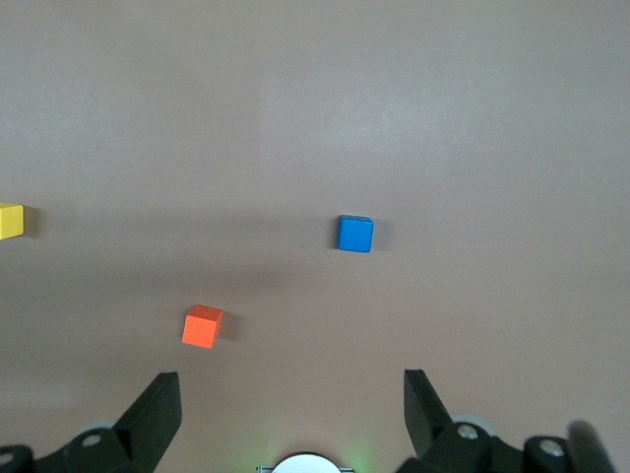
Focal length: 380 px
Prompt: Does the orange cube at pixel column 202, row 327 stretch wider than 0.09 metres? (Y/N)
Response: N.

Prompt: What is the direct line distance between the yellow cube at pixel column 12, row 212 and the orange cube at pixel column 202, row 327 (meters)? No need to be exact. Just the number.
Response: 0.35

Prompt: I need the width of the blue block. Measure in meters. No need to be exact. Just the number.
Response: 0.05

